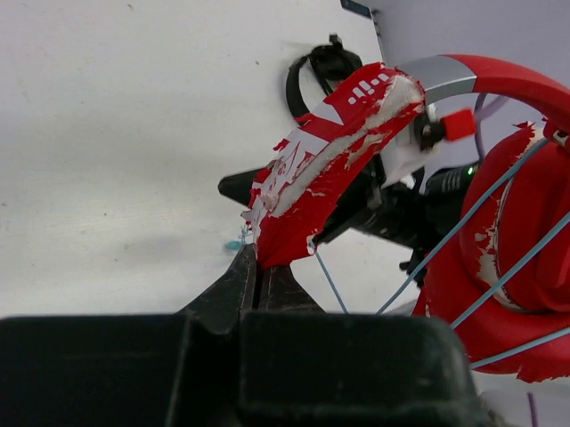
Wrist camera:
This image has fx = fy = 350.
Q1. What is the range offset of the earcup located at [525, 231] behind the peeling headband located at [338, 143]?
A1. Approximately 1.7in

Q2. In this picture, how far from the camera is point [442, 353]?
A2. Approximately 1.3in

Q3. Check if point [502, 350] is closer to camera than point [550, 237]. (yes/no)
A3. No

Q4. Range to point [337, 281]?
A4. Approximately 24.1in

